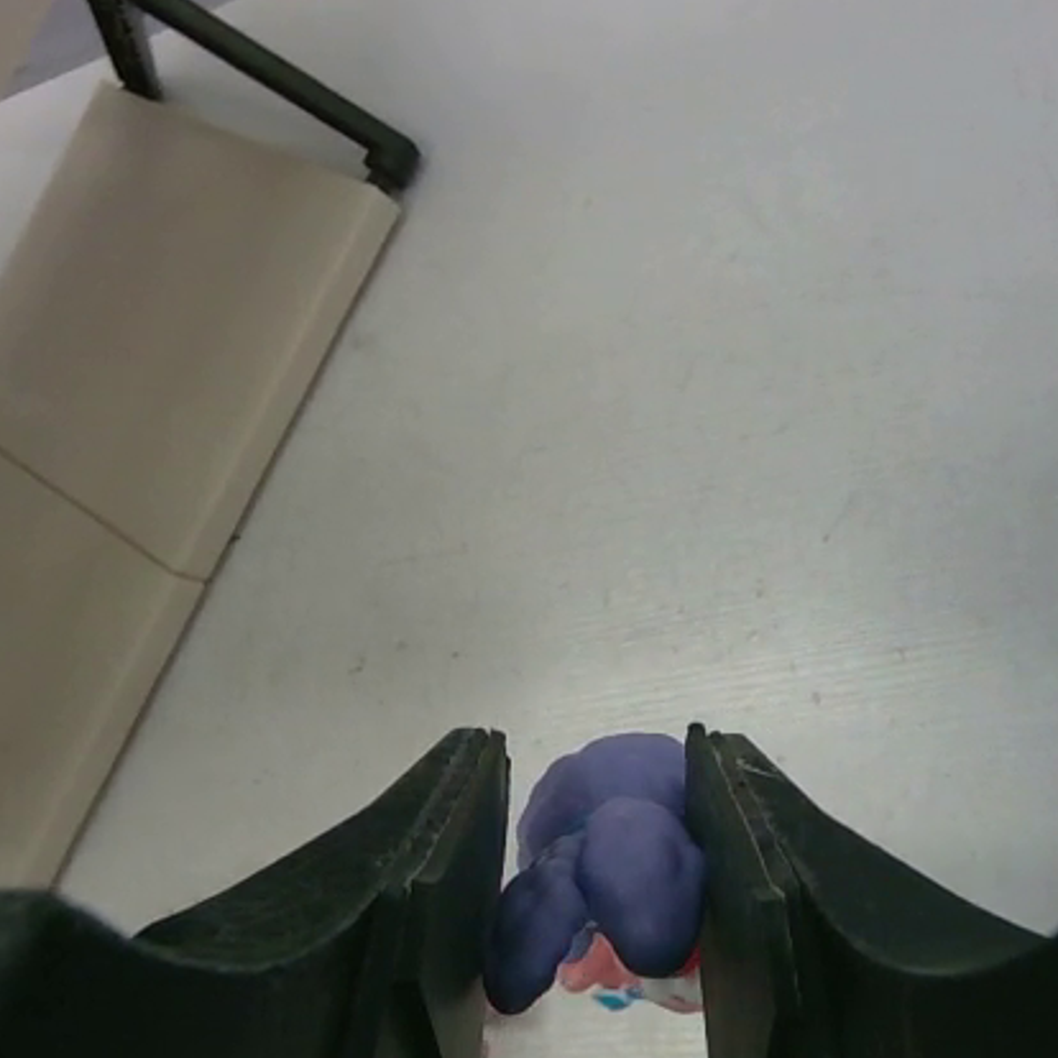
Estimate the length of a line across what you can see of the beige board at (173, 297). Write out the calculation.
Real size ≈ 22.1 cm
Endpoints: (71, 497), (252, 145)
Size in the image = √((252 − 71)² + (497 − 145)²) = 396 px
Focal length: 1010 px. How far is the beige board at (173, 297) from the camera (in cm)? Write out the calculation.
Depth = focal length × real size ÷ size in the image = 1010 × 22.1 ÷ 396 = 56.4 cm
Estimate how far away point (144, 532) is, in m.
0.53
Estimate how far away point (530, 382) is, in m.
0.50
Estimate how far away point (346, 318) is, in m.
0.55
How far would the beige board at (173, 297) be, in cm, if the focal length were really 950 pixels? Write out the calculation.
Depth = focal length × real size ÷ size in the image = 950 × 22.1 ÷ 396 = 53.0 cm
